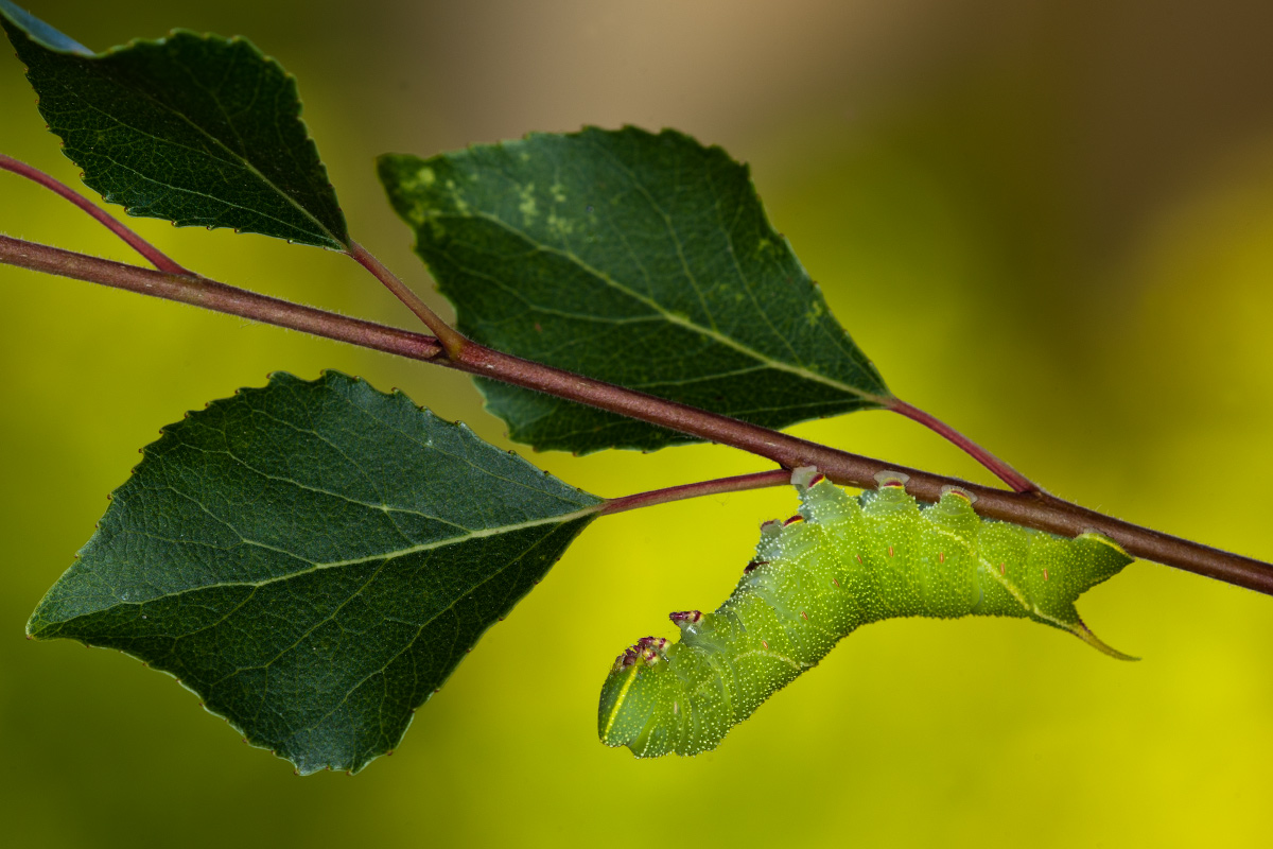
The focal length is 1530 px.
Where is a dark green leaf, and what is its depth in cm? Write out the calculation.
Pixel: (313, 560)
Edges: (31, 618), (592, 515)
Apparent size = √((592 − 31)² + (618 − 515)²) = 570 px
Actual size ≈ 5.6 cm
Distance = focal length × actual size / apparent size = 1530 × 5.6 / 570 = 15.0 cm
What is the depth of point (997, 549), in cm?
17.7
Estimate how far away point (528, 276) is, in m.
0.146
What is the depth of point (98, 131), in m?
0.143
